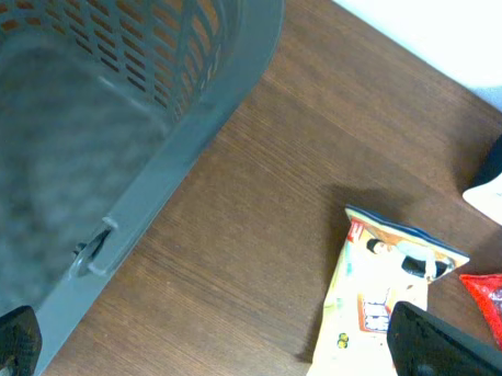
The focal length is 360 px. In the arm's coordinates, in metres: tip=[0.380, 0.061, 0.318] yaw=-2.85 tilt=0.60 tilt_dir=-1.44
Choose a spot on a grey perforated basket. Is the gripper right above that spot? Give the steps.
Grey perforated basket: at (52, 104)
Where the gripper would land: (186, 263)
Offset right in the image ≈ -0.154 m
Offset up in the image ≈ 0.173 m
Image right, in the arm's axes = (cos(yaw), sin(yaw)) = (cos(-2.85), sin(-2.85)) = (-0.958, -0.287)
Image up, in the arm's axes = (-sin(yaw), cos(yaw)) = (0.287, -0.958)
Move = offset right × image right + offset up × image up = -0.154 × (-0.958, -0.287) + 0.173 × (0.287, -0.958) = (0.197, -0.122) m
New position = tip + move = (0.380, 0.061) + (0.197, -0.122) = (0.577, -0.061) m
Distance to move = √(0.197² + (-0.122)²) = 0.232 m
Lined up (within 0.02 m)? 0.232 ≥ 0.02, so no
